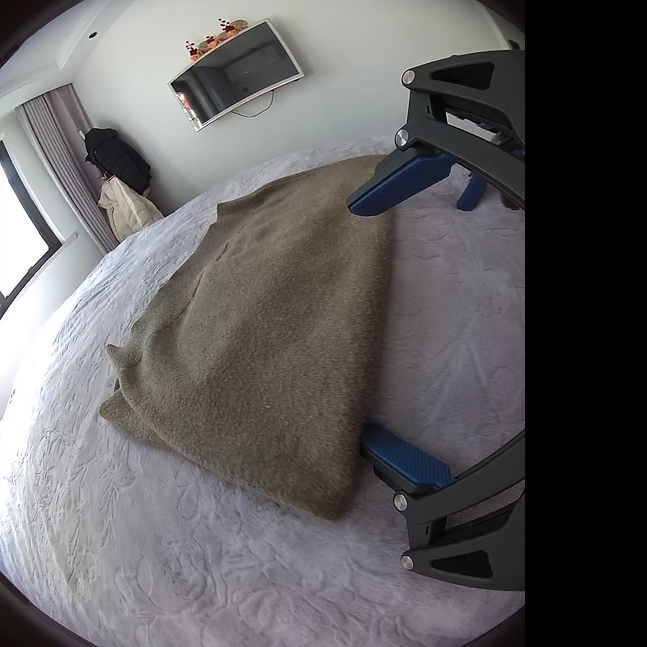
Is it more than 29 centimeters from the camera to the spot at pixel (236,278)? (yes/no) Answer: no
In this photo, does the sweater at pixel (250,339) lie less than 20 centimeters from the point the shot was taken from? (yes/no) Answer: yes
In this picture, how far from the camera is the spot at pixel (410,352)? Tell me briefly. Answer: The depth of the spot at pixel (410,352) is 10.9 centimeters.
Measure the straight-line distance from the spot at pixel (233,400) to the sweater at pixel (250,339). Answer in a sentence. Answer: The actual distance between the spot at pixel (233,400) and the sweater at pixel (250,339) is close to 4.2 centimeters.
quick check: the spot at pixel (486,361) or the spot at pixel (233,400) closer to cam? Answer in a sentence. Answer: Between the spot at pixel (486,361) and the spot at pixel (233,400), the one that comes first in depth is the spot at pixel (486,361).
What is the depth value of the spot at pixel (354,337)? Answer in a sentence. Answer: Relative to the camera, the spot at pixel (354,337) sits at a depth of 12.4 centimeters.
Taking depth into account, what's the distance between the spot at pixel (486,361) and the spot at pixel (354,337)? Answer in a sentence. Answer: Measured point to point, the spot at pixel (486,361) and the spot at pixel (354,337) are 7.1 centimeters apart.
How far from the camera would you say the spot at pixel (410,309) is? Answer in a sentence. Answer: The distance from the camera to the spot at pixel (410,309) is 12.7 centimeters.
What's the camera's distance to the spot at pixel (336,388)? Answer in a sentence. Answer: The camera depth at the spot at pixel (336,388) is 11.1 centimeters.
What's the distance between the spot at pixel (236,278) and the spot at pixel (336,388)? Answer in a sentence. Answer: From the spot at pixel (236,278) to the spot at pixel (336,388) it is 14.0 centimeters.
